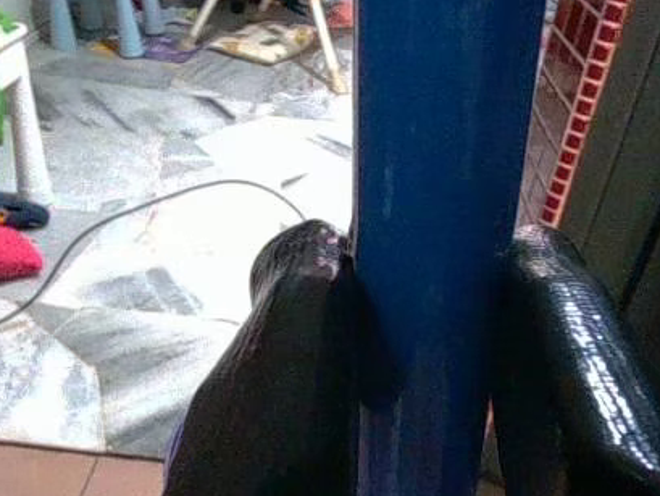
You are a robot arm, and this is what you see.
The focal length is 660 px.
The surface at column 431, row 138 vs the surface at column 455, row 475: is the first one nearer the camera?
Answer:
Yep.
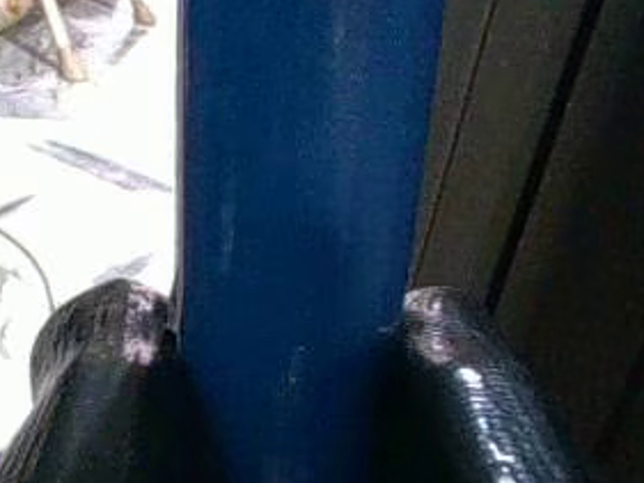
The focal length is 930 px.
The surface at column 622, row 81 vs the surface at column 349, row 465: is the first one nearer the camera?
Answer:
Nope.
